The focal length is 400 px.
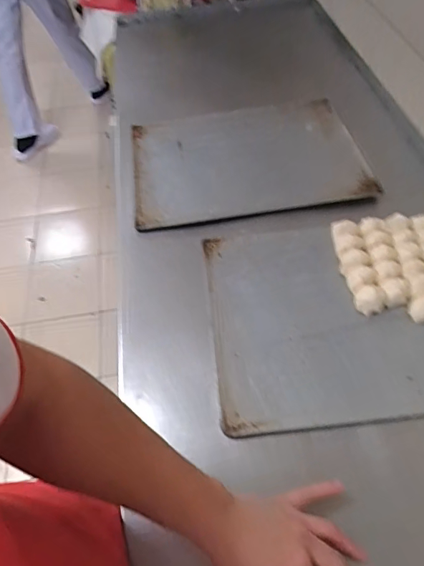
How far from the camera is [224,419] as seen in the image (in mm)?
511

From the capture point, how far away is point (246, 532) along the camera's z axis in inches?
14.65

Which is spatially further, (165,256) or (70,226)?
(70,226)

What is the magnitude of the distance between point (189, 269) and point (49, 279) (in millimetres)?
1269

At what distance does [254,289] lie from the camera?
2.103ft

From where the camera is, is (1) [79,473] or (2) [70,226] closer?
(1) [79,473]

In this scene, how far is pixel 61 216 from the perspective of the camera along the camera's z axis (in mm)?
2007

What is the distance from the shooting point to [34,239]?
1854 mm

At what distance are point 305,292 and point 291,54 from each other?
3.701 ft

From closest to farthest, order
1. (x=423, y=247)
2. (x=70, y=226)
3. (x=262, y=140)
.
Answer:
(x=423, y=247)
(x=262, y=140)
(x=70, y=226)

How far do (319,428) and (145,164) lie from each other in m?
0.604

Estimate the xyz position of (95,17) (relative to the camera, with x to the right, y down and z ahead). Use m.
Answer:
(-0.441, -1.006, 1.517)

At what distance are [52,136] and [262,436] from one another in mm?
2230

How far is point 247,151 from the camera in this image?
2.917 ft

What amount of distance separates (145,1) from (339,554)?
1510mm

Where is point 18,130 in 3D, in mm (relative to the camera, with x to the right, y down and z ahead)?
(-1039, -819, 2153)

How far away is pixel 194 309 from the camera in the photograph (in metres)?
0.620

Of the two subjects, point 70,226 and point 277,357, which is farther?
point 70,226

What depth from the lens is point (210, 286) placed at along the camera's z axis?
2.116 feet

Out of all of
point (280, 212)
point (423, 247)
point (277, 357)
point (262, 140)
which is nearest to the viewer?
point (277, 357)

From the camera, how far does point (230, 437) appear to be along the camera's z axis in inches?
19.62

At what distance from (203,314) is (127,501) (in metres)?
0.302

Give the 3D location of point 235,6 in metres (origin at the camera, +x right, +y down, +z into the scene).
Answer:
(0.075, -0.866, 1.251)
